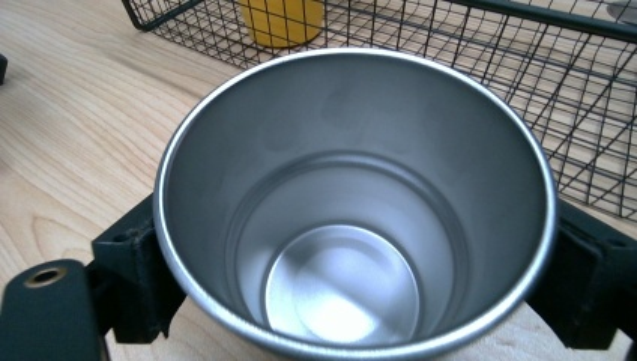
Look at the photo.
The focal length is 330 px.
3D distance between the surface at <250, 48> and the steel cup @ <353, 226> ... 0.195 m.
the surface at <104, 191>-the steel cup @ <353, 226> closer to camera ... The steel cup @ <353, 226>.
Euclidean distance the surface at <319, 122> to the surface at <618, 155> ... 0.175 m.
the surface at <434, 119> distance from viewpoint ... 0.082 m.
depth of the surface at <250, 48> ... 0.251 m.
the surface at <618, 155> distance from lens ... 0.169 m.
3D dist the surface at <364, 119> to the surface at <62, 238> ... 0.155 m.
